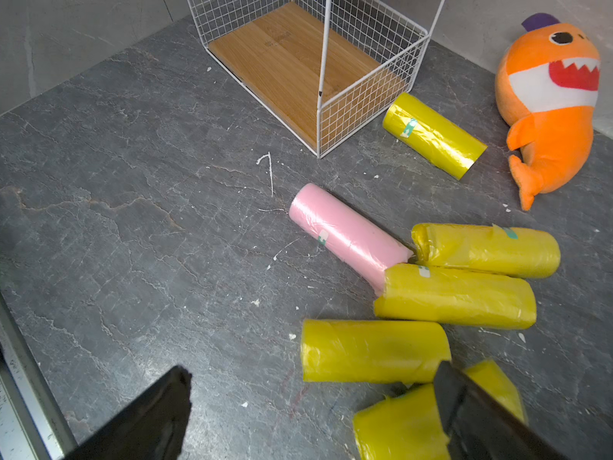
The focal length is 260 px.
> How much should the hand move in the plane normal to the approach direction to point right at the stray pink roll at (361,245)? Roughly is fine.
right: 0.04m, then down: 0.04m
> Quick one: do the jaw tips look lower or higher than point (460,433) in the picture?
higher
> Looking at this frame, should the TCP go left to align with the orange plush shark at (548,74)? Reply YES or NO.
NO
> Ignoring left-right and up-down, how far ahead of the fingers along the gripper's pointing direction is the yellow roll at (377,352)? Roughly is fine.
0.10m
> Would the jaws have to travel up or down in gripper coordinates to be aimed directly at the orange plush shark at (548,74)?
up
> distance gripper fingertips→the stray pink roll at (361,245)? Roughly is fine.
0.18m
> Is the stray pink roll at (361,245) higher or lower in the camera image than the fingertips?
higher
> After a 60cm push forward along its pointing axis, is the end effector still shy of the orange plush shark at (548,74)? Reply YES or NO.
NO
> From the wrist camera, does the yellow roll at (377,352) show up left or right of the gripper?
right
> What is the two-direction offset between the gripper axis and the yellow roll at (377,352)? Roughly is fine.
right: 0.05m, then down: 0.10m
